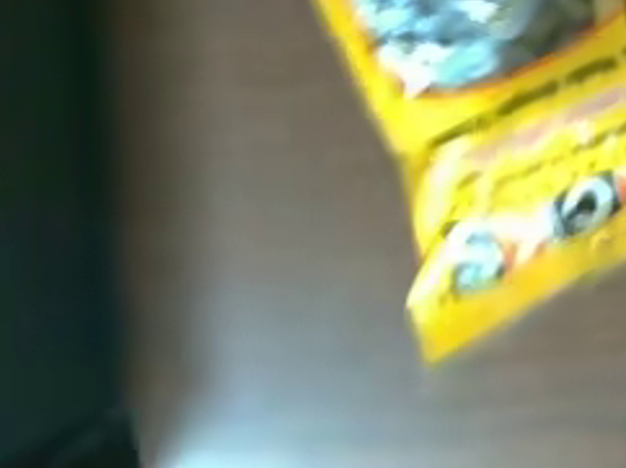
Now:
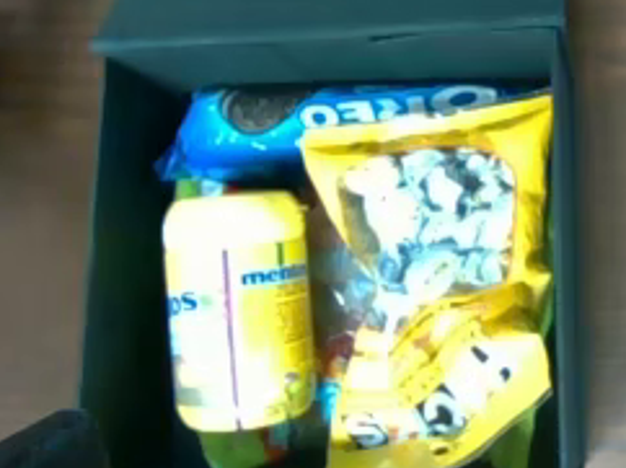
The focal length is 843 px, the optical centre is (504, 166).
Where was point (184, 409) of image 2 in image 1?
out of view
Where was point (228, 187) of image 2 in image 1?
out of view
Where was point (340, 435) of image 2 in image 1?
out of view
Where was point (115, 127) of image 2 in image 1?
out of view
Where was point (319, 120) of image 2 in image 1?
out of view
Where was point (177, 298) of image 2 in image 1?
out of view
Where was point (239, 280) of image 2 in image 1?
out of view
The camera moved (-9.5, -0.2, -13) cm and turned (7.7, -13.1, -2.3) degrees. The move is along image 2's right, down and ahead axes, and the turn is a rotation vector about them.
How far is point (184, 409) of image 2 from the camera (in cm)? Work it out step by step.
In image 1: out of view, so can't triangulate
Estimated depth ≈ 34.8 cm
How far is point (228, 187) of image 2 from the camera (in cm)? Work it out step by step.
In image 1: out of view, so can't triangulate
Estimated depth ≈ 38.5 cm
